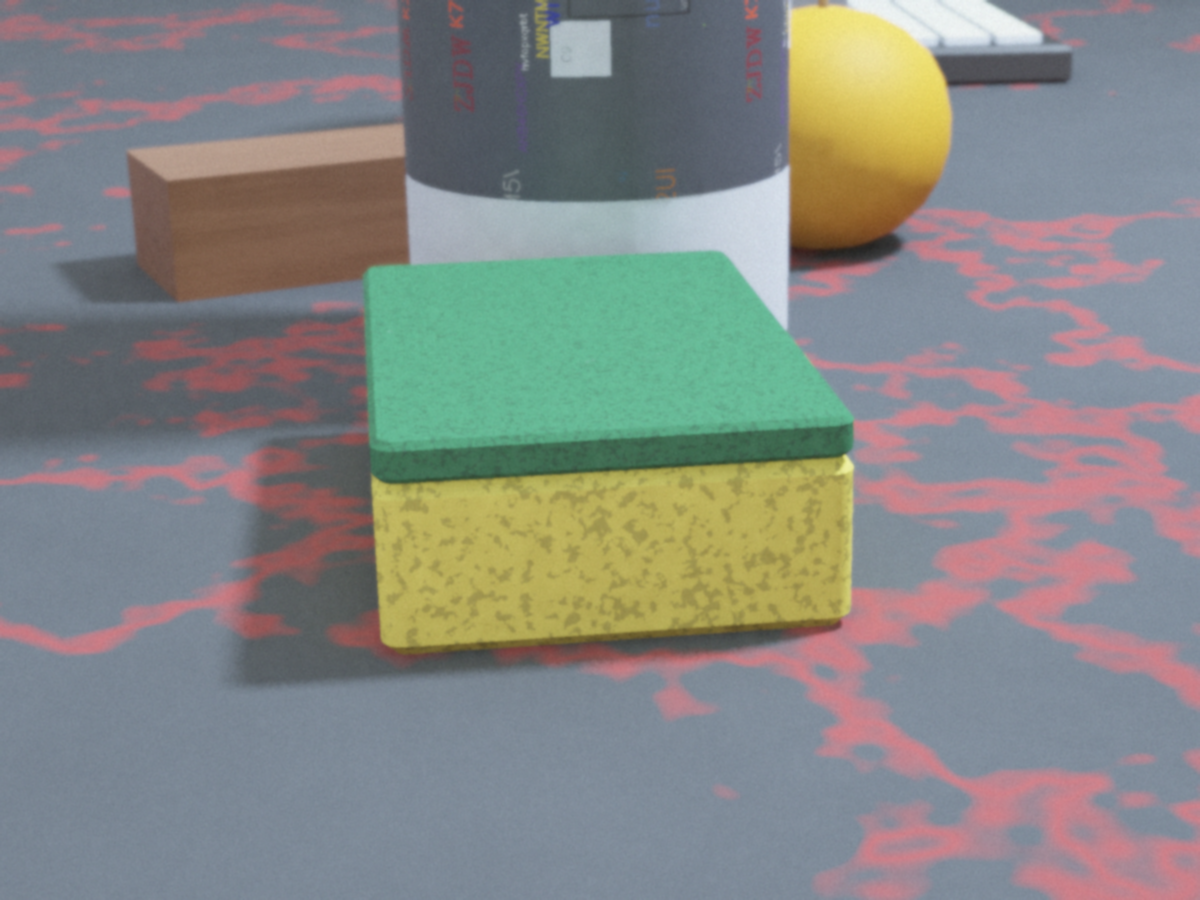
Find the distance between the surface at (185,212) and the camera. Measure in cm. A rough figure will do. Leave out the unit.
46

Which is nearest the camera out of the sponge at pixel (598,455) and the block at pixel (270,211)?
sponge

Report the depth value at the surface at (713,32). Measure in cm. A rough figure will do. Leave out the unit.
36

